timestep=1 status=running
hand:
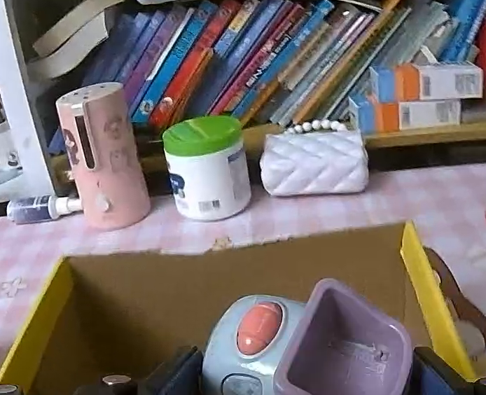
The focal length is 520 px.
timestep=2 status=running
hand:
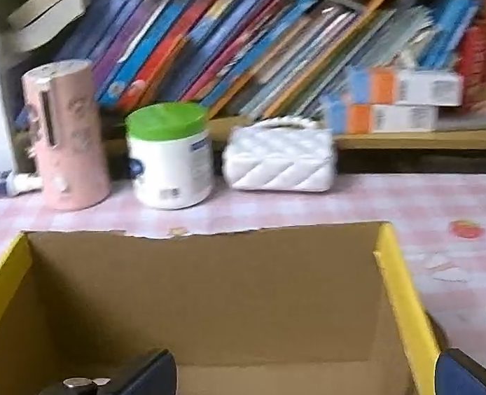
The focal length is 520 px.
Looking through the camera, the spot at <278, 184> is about 60.3cm away.
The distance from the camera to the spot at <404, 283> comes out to 26.5cm.
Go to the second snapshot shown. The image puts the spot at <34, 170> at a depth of 70.4cm.
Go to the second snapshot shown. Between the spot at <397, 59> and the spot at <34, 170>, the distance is 53.0cm.
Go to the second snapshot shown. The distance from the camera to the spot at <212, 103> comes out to 72.3cm.
